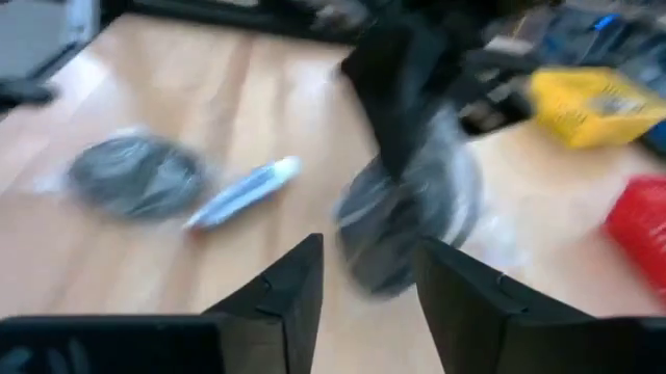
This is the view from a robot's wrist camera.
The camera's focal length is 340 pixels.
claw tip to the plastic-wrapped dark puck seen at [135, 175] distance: 0.204 m
